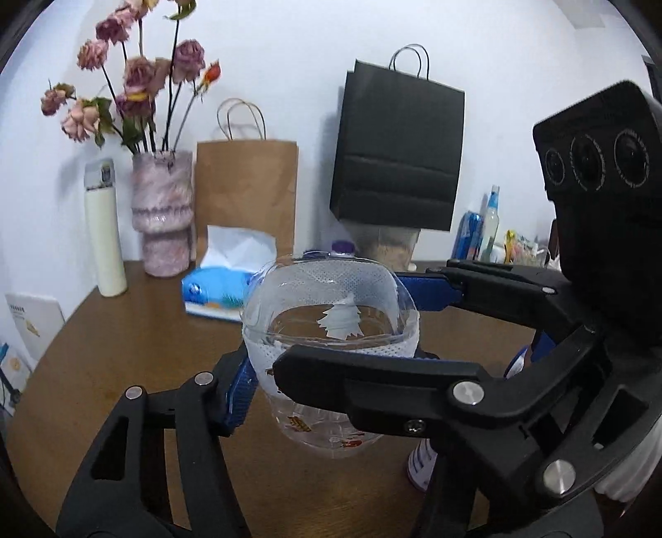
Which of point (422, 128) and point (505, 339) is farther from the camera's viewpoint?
point (422, 128)

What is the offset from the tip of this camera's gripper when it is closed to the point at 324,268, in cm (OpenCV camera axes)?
(-0.2, -3.2, -0.9)

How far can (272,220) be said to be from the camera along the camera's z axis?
487mm

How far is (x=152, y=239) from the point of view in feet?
1.301

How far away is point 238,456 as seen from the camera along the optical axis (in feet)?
0.540

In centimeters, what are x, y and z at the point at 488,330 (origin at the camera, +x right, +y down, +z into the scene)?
(29.4, 12.4, 39.6)

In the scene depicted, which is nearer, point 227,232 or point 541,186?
point 227,232

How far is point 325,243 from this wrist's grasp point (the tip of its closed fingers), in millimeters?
496

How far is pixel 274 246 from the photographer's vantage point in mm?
357

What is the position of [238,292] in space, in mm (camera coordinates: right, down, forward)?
(-124, 40, 332)

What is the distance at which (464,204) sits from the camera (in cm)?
67.8

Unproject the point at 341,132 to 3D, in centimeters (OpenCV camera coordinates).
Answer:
(2.3, -25.4, 45.1)

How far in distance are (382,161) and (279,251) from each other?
26.8 centimetres

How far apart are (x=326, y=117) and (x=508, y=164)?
0.639 meters

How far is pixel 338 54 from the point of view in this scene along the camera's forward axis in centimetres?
43.6

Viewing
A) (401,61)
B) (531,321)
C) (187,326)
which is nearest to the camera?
(531,321)

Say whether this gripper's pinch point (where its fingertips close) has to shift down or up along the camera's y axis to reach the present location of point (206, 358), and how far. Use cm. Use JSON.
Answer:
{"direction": "down", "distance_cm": 8.2}

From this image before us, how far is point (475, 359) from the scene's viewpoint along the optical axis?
31.9 centimetres

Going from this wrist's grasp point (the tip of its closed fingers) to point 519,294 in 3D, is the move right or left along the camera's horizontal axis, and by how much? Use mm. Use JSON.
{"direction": "right", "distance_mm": 89}

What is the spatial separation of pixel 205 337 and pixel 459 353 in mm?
365

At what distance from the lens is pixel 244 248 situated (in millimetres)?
367

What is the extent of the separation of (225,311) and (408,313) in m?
0.302

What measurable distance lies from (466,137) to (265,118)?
0.546m

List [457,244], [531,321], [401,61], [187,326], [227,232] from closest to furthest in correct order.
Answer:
1. [531,321]
2. [187,326]
3. [227,232]
4. [401,61]
5. [457,244]

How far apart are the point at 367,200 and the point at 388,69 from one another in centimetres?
27.3

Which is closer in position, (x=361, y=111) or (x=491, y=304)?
(x=491, y=304)

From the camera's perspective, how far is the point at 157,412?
0.055 metres
